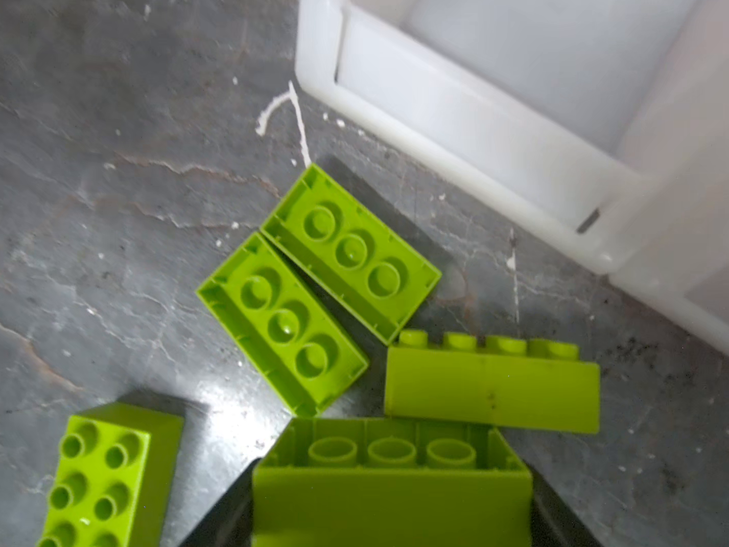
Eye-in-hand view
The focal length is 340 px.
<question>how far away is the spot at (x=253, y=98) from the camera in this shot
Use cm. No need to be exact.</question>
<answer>16 centimeters</answer>
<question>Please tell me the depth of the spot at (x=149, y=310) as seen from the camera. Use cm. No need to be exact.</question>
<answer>15 centimeters</answer>
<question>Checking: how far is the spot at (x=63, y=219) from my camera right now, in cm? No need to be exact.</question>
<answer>16 centimeters</answer>
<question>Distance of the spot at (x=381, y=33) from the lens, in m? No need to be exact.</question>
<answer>0.10 meters</answer>
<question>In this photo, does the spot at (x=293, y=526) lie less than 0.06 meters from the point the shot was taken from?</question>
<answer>nope</answer>
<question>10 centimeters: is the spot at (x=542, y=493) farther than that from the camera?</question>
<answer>nope</answer>
